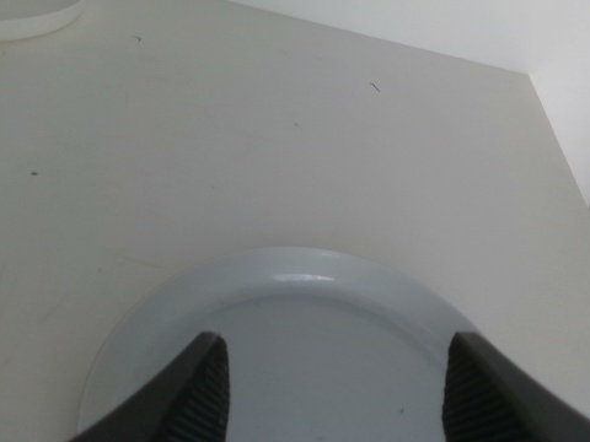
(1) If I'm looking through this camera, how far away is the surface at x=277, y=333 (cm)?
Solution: 27.0
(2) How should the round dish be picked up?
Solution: Grip it gently by the rim and keep it level as you lift.
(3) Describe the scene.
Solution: A shallow, round, grey-blue dish sits empty on a pale surface with a few small dark marks. Part of another white, rounded object shows at the top left. Two dark gripper fingers reach in from the bottom.
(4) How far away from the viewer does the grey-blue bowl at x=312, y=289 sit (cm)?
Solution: 29.2
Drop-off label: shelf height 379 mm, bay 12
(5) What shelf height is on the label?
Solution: The label gives a shelf height of 379 mm.
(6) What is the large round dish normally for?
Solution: It is normally used for holding or serving food.
